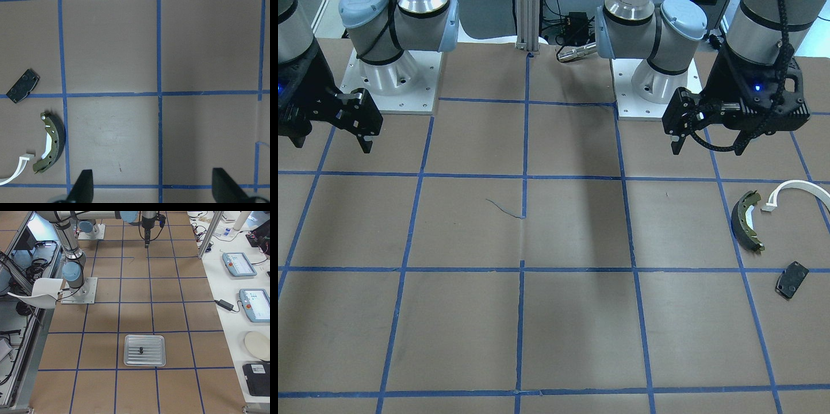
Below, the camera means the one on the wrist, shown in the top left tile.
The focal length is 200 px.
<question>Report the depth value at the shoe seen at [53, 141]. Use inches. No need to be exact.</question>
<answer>Maybe 19 inches.</answer>
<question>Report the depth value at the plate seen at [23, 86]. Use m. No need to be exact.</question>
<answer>The plate seen at [23, 86] sits about 0.48 meters away.</answer>
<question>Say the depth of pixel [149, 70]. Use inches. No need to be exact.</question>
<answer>Its depth is about 19 inches.</answer>
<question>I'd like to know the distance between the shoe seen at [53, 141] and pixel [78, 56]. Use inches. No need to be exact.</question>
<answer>My estimate is 9 inches.</answer>
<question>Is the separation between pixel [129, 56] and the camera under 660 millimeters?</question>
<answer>Yes.</answer>
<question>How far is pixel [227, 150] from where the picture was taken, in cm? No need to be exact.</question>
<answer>Somewhere near 49 centimeters.</answer>
